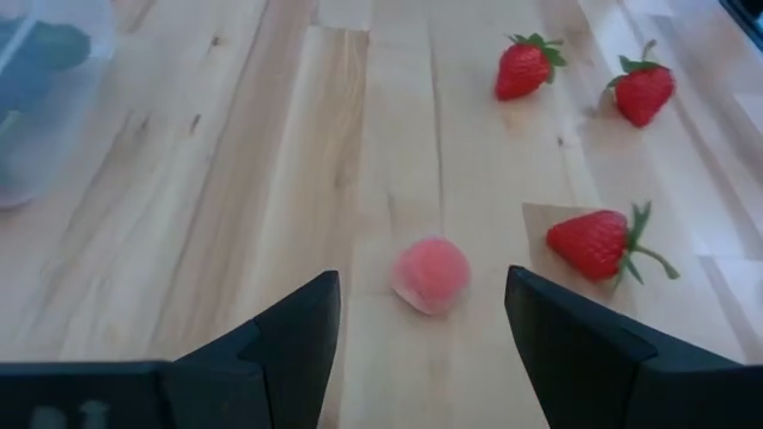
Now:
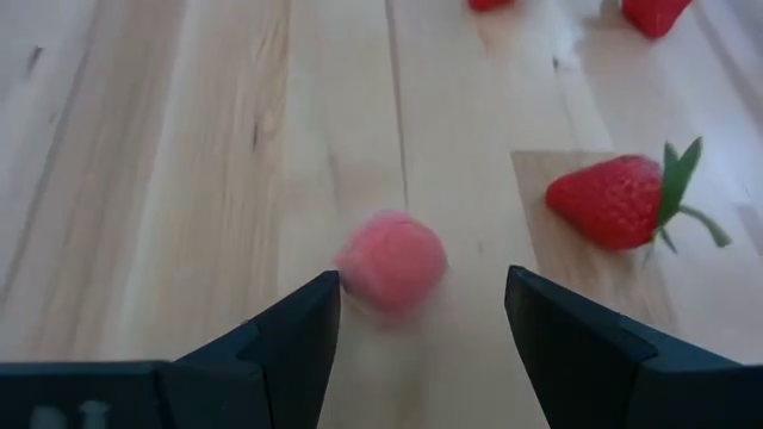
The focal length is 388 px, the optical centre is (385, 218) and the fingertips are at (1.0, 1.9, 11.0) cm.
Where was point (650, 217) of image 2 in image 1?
[616, 254]
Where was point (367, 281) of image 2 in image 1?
[413, 283]
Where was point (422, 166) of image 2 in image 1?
[455, 208]
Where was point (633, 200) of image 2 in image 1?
[605, 241]
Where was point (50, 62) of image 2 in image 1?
[205, 124]
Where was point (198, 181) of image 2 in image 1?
[298, 211]
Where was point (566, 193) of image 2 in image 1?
[560, 235]
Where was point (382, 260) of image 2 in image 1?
[424, 268]
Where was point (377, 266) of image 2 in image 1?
[420, 272]
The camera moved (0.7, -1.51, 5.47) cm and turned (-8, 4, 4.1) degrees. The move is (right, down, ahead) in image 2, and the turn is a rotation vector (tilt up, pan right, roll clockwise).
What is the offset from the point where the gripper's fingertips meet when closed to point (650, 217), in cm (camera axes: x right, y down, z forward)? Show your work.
In image 1: (616, 254)
Lens distortion: small
With the camera's turn undone = (616, 254) rotated by (8, -4, -4.1) degrees = (581, 184)
Parallax in x = 581 - 650 = -69 px
Pixels from centre = 581 - 385 = 196 px
Depth = (focal length * move right - pixels from centre * move ahead) / parallax = (388 * 0.7 - 196 * 5.47) / (-69) = (271.6 - 1072.12) / (-69) = -800.52 / (-69) = 11.6 cm
Right of the camera = (x - centre x) * depth / focal length = (650 - 385) * 11.6 / 388 = 7.9 cm
Down from the camera = (y - centre y) * depth / focal length = (217 - 218) * 11.6 / 388 = 0.0 cm
Offset = (right, down, depth) - fingertips = (7.9, 0.0, 11.6) - (1.0, 1.9, 11.0) = (6.9, -1.9, 0.6) cm
Between the fingers? no
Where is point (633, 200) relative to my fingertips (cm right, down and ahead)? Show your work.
In image 1: (605, 241)
Lens distortion: small
With the camera's turn undone = (605, 241) rotated by (8, -4, -4.1) degrees = (570, 173)
Parallax in x = 570 - 633 = -63 px
Pixels from centre = 570 - 385 = 185 px
Depth = (focal length * move right - pixels from centre * move ahead) / parallax = (388 * 0.7 - 185 * 5.47) / (-63) = (271.6 - 1011.95) / (-63) = -740.35 / (-63) = 11.8 cm
Right of the camera = (x - centre x) * depth / focal length = (633 - 385) * 11.8 / 388 = 7.5 cm
Down from the camera = (y - centre y) * depth / focal length = (200 - 218) * 11.8 / 388 = -0.5 cm
Offset = (right, down, depth) - fingertips = (7.5, -0.5, 11.8) - (1.0, 1.9, 11.0) = (6.5, -2.4, 0.8) cm
Between the fingers? no
